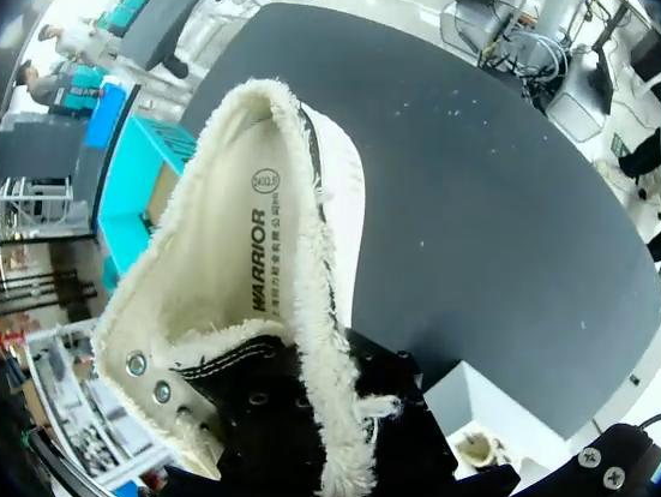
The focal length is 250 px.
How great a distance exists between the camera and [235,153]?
107 millimetres

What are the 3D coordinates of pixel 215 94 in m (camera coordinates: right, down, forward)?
(-0.264, -0.348, 0.456)

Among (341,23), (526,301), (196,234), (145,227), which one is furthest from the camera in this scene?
(145,227)

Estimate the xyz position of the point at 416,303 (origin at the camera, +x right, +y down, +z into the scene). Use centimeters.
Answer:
(12.4, 7.9, 34.4)

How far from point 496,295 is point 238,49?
71.0cm

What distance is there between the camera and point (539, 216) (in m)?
0.27

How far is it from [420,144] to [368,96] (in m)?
0.11

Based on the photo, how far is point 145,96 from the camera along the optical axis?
2.574ft

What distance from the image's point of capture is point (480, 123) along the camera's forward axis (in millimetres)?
285

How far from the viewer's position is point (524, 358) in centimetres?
28.2

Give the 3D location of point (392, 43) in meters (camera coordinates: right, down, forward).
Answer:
(0.104, -0.343, 0.314)

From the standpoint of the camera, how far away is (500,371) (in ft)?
0.98

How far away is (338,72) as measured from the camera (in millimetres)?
353

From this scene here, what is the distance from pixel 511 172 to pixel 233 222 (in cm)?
35.5

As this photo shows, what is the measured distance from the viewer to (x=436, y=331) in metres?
0.34

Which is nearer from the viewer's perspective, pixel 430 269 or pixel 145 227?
pixel 430 269

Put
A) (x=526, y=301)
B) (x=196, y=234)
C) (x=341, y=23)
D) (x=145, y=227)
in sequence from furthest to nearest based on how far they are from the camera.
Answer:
(x=145, y=227)
(x=341, y=23)
(x=526, y=301)
(x=196, y=234)

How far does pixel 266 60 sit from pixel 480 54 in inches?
36.55

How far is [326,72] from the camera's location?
1.183 ft

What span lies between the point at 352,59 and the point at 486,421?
21.77 inches

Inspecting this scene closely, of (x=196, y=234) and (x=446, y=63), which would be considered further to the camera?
(x=446, y=63)

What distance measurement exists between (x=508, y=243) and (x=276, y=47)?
55.2cm

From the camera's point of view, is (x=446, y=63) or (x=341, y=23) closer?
(x=446, y=63)
